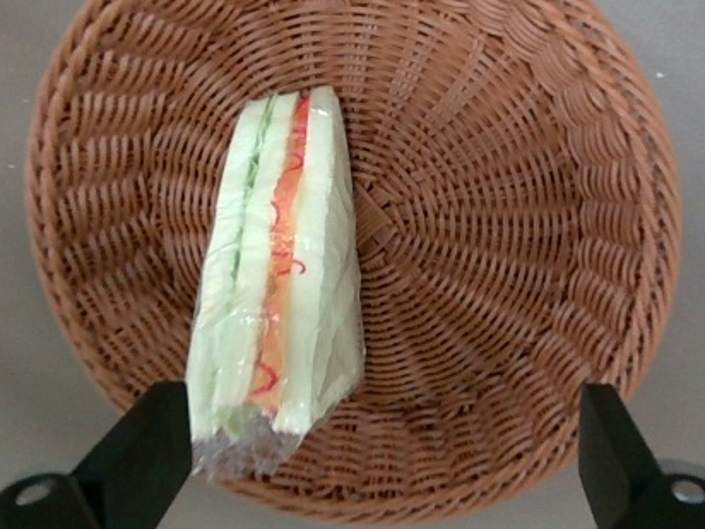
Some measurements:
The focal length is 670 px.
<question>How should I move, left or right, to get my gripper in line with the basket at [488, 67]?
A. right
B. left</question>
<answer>A</answer>
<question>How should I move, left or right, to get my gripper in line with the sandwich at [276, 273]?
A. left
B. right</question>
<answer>A</answer>
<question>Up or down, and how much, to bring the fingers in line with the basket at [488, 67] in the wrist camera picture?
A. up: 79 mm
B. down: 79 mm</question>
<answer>A</answer>
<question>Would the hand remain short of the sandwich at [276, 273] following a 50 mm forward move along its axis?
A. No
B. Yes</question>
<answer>B</answer>
